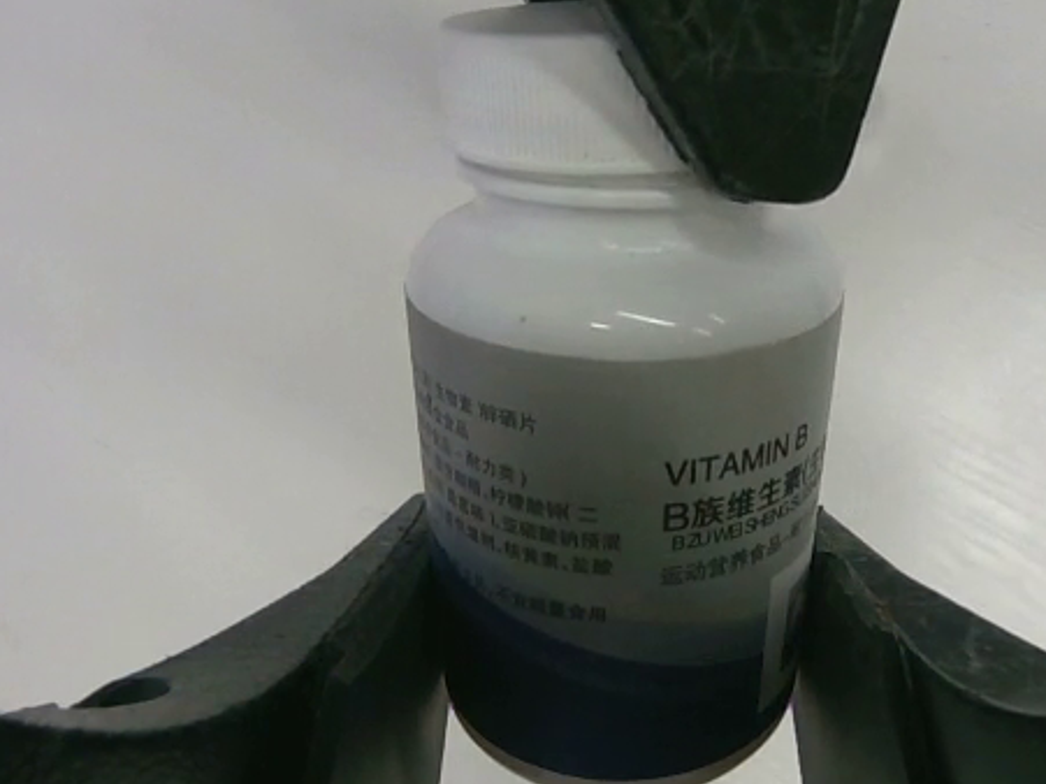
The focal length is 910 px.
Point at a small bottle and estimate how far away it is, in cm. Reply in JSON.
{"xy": [622, 328], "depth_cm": 8.5}
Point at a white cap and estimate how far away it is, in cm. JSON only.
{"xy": [539, 91], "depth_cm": 8.2}
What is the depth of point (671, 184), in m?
0.09
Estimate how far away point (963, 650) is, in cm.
8.4
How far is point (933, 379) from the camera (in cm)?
28.7
